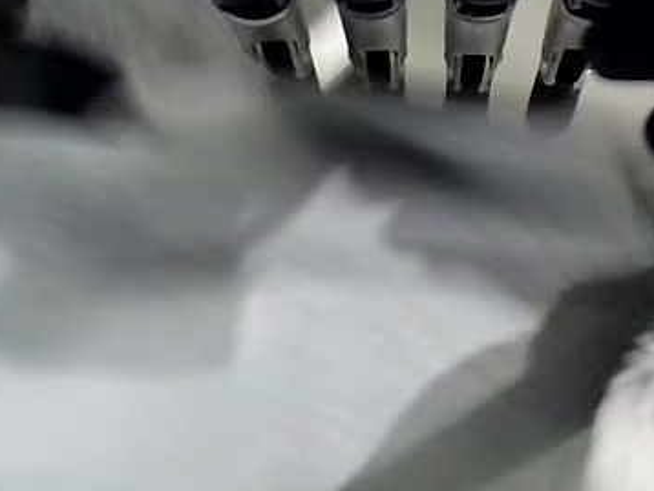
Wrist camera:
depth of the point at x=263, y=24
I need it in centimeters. about 12.3cm
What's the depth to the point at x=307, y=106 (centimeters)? about 14.9cm
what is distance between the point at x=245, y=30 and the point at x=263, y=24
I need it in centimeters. about 0.5cm
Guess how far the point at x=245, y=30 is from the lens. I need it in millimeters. about 125mm
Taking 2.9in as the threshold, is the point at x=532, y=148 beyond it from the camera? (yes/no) yes
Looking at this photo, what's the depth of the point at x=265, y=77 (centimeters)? about 16.5cm
